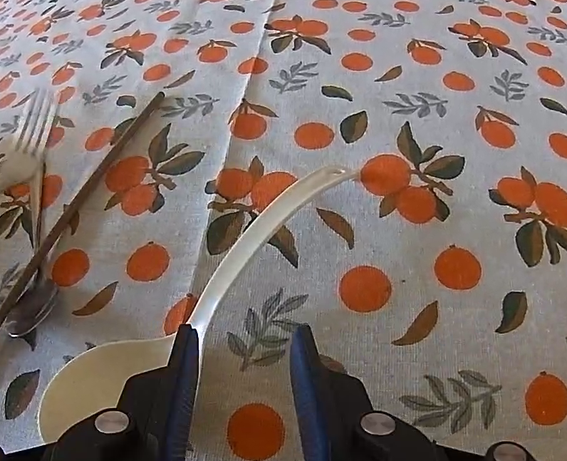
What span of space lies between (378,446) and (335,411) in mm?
14

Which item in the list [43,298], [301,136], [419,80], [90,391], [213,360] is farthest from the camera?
[419,80]

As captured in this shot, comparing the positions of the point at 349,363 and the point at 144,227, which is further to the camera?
the point at 144,227

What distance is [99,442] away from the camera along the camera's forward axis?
0.217 ft

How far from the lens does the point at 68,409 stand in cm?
13.3

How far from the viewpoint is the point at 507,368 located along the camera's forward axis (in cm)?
14.7

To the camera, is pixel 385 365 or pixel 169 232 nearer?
pixel 385 365

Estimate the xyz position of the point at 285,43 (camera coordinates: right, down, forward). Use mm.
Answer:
(3, -132, 291)

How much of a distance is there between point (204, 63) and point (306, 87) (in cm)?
8.1

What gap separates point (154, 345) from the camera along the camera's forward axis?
161mm

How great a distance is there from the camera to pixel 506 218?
0.187 meters

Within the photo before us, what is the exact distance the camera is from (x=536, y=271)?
170 mm

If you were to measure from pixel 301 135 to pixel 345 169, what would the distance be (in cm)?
3.7

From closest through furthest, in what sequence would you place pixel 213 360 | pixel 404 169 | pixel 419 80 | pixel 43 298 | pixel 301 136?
pixel 213 360 < pixel 43 298 < pixel 404 169 < pixel 301 136 < pixel 419 80

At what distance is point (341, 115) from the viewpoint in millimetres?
239

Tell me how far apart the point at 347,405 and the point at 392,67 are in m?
0.232

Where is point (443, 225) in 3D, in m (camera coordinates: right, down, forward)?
(0.072, -0.002, 0.189)

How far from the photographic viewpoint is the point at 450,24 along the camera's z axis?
0.295 metres

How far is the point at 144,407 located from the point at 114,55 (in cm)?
31.5

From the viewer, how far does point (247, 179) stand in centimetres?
21.7

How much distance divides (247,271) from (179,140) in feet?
0.325

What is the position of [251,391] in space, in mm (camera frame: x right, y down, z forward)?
(-11, 59, 154)

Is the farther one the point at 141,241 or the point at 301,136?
the point at 301,136
